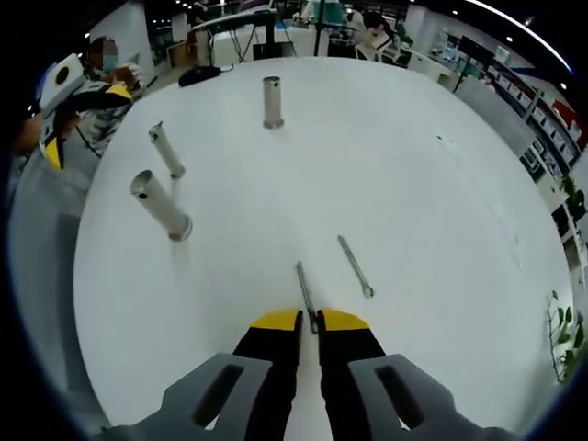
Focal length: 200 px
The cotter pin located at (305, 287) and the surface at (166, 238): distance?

4.9 inches.

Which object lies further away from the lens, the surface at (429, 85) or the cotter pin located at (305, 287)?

The surface at (429, 85).

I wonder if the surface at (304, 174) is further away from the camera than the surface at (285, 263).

Yes.

